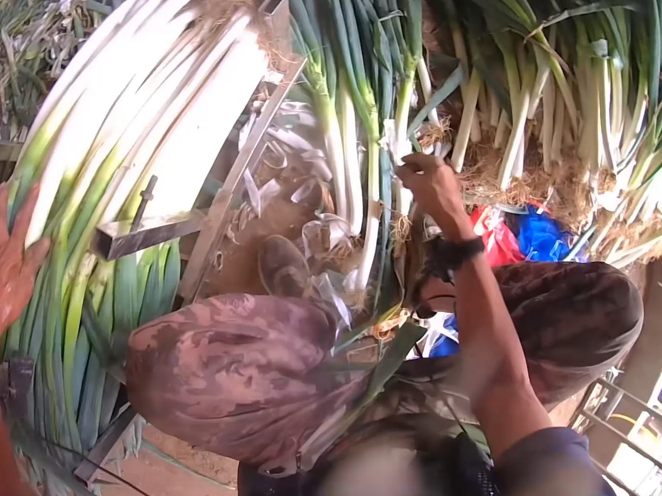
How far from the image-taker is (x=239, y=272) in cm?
68.5

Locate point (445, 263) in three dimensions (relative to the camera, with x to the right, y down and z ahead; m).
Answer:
(0.162, 0.022, 0.410)

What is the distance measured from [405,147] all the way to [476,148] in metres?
0.185

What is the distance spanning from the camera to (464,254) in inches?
14.04

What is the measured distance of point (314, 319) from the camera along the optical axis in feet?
1.570

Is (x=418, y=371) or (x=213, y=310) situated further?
(x=418, y=371)

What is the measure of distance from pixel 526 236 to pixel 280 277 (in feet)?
2.046

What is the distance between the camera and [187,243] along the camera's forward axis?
1.626ft

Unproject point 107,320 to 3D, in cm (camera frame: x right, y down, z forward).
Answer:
(-25.5, 8.5, 27.4)

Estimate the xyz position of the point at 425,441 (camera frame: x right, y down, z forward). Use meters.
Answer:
(0.132, 0.261, 0.337)

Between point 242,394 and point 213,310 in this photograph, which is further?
point 213,310

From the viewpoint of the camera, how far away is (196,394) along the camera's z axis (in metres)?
0.210

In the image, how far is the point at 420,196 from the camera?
0.407m

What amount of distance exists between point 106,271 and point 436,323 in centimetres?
70.1

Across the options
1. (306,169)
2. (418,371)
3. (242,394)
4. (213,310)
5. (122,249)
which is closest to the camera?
(122,249)

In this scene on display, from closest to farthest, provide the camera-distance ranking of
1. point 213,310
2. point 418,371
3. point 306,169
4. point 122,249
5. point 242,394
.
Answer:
point 122,249 < point 242,394 < point 213,310 < point 418,371 < point 306,169

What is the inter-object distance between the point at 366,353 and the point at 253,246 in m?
0.381

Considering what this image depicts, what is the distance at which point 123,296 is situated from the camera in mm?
279

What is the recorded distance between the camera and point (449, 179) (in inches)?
15.33

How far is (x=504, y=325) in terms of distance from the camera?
1.042 ft

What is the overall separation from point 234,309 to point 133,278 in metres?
0.124

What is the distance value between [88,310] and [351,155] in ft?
1.808

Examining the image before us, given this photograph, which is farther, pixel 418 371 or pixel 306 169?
pixel 306 169
